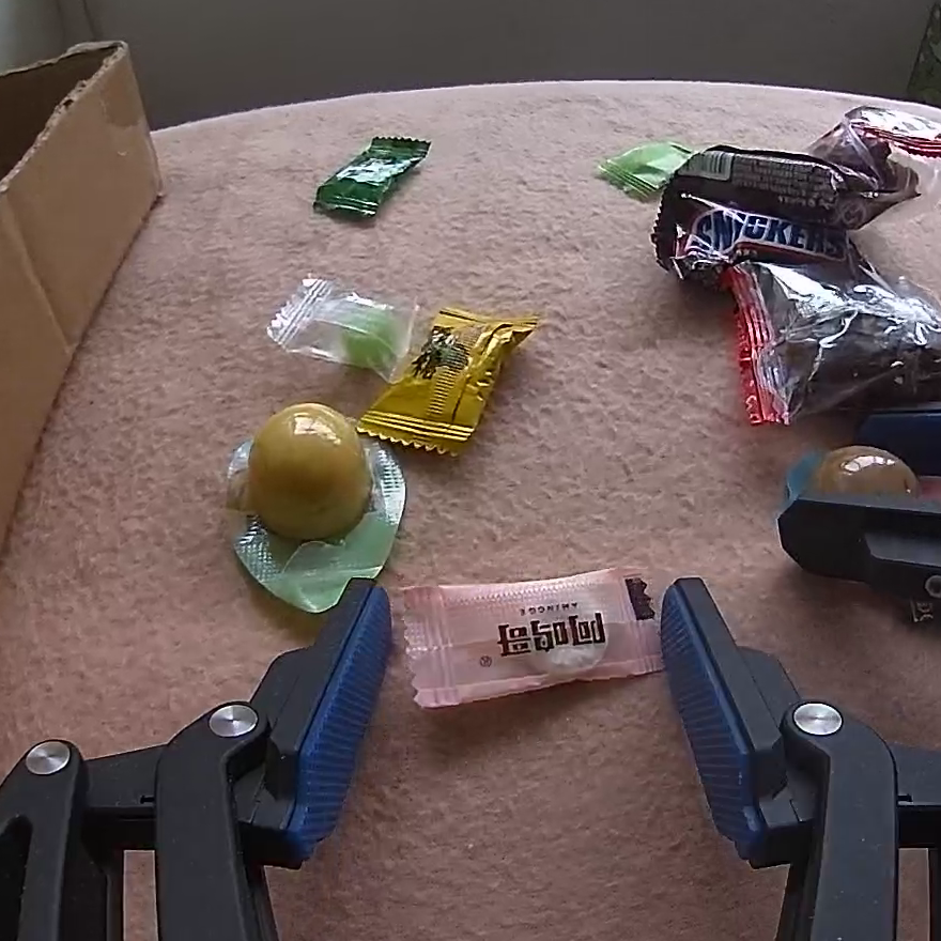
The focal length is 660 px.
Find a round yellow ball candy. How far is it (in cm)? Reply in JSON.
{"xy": [306, 488], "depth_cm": 12.5}
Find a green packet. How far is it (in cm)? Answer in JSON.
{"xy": [378, 169], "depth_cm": 21.3}
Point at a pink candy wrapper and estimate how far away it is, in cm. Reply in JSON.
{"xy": [508, 637], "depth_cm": 11.2}
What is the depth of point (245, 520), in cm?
13.2
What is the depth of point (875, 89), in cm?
77.4
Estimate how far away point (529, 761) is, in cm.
10.5
